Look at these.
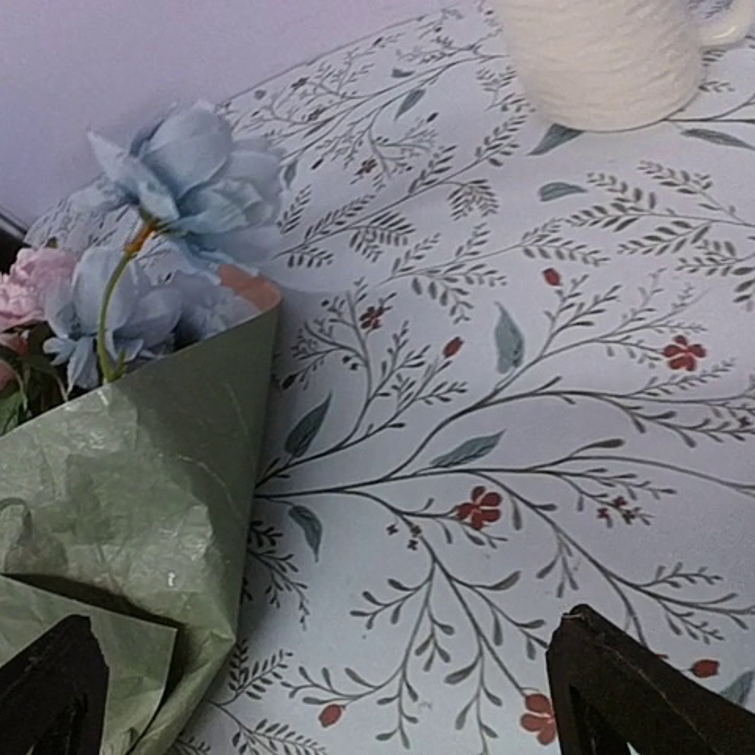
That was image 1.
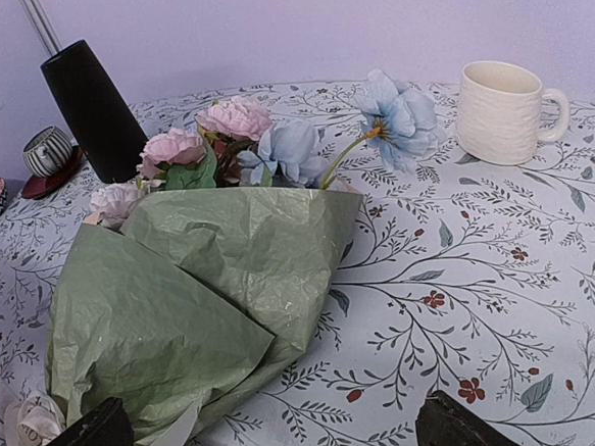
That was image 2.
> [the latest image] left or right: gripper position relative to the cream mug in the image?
left
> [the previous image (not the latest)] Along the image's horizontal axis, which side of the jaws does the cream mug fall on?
right
